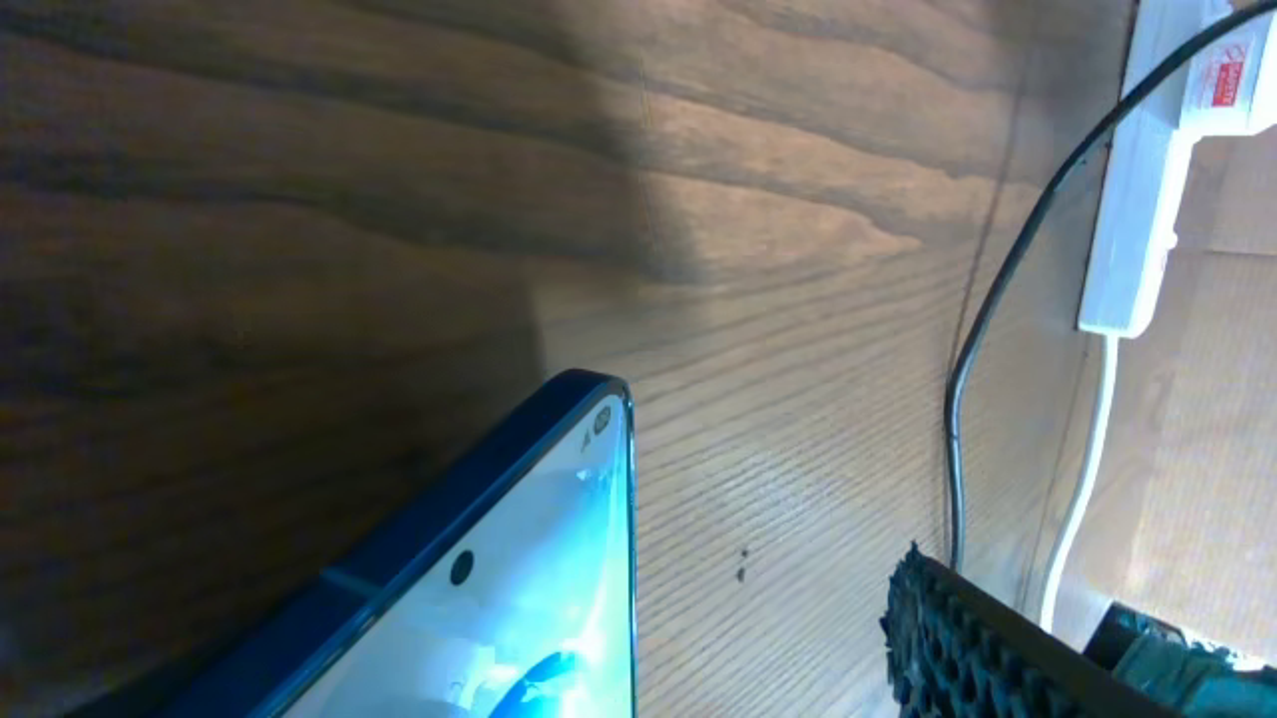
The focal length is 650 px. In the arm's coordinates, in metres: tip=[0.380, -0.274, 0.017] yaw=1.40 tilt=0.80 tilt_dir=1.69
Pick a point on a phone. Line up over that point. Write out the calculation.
Phone: at (467, 617)
Spot straight below the gripper: (630, 584)
Offset right in the picture ≈ -0.028 m
Offset up in the picture ≈ 0.010 m (measured in the arm's xy plane; from this camera angle, the point appears below the landing spot)
Picture right, in the arm's axes = (cos(yaw), sin(yaw)) = (cos(1.40), sin(1.40)) = (0.170, 0.985)
Picture up, in the arm's axes = (-sin(yaw), cos(yaw)) = (-0.985, 0.170)
Move = offset right × picture right + offset up × picture up = -0.028 × (0.170, 0.985) + 0.010 × (-0.985, 0.170) = (-0.015, -0.026) m
Goal = tip + move = (0.380, -0.274) + (-0.015, -0.026) = (0.365, -0.300) m
Distance to move = √((-0.015)² + (-0.026)²) = 0.030 m
Lined up already (within 0.02 m)? 0.030 ≥ 0.02, so no
